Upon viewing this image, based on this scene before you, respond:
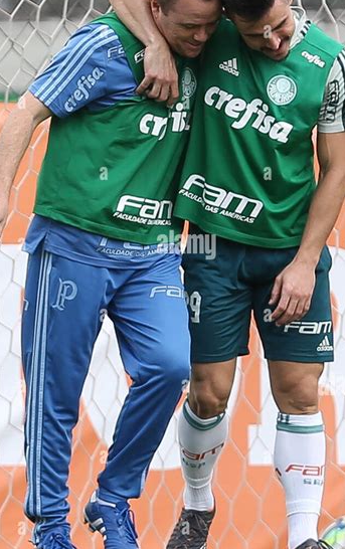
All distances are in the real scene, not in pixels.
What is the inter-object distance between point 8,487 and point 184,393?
60 centimetres

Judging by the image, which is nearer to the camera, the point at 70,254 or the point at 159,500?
the point at 70,254

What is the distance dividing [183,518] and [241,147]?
1.00 metres

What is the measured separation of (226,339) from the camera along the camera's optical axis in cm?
602

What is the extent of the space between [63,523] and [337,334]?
248cm

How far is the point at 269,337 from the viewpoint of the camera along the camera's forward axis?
6.00 meters

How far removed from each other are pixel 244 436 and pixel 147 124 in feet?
7.87

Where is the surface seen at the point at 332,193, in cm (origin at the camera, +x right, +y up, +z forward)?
(35, 18, 579)

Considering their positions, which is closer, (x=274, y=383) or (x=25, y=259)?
(x=274, y=383)

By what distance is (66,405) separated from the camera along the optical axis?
5.78 m

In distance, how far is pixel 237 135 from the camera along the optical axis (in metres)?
5.84

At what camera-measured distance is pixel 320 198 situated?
5.80m

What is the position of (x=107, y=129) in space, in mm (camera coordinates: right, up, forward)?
(-142, 316, 5739)

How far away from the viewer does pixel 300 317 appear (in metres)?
5.82

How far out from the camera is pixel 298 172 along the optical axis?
19.3 ft

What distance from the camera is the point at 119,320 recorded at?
587cm

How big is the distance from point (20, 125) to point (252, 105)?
0.54 meters

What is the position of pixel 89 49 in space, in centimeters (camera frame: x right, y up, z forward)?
(-18, 49, 570)

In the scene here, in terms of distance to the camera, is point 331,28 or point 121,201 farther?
point 331,28

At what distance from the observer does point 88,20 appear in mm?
8453

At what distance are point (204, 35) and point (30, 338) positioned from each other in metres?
0.76
